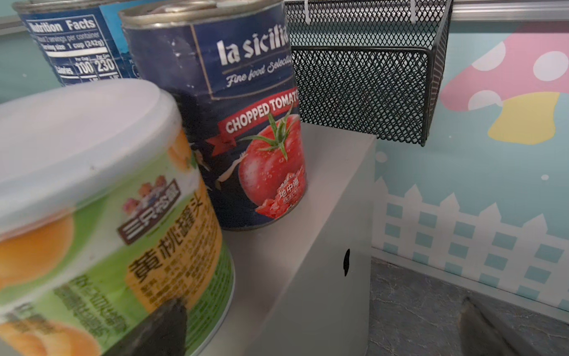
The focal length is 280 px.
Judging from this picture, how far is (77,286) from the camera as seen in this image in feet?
0.286

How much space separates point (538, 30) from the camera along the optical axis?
0.264 meters

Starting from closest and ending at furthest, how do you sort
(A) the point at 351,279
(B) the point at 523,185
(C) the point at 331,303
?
(C) the point at 331,303, (A) the point at 351,279, (B) the point at 523,185

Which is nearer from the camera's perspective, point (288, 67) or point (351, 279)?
point (288, 67)

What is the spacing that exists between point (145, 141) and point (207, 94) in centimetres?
4.3

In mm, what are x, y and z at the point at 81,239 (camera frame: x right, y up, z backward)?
(-51, -15, -81)

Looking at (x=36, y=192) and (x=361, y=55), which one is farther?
(x=361, y=55)

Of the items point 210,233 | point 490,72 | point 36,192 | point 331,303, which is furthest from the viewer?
point 490,72

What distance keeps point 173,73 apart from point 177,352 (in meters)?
0.094

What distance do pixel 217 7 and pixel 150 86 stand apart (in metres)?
0.039

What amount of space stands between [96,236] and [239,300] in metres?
0.072

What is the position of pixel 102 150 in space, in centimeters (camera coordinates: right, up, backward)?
(-4.5, 0.7, -7.7)

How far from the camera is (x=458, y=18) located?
27.7cm

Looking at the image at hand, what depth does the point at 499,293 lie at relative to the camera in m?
0.458

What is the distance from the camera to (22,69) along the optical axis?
733mm

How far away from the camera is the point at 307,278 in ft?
0.512

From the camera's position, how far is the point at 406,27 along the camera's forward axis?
12.10 inches

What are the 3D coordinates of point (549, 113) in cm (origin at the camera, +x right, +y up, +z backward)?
(32.6, 7.3, -29.7)

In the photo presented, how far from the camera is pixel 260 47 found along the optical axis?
120 mm

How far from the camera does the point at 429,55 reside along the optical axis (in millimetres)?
183

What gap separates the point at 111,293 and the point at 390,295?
48.4 cm

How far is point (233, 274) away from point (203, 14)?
0.109 meters

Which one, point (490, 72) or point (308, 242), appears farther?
point (490, 72)
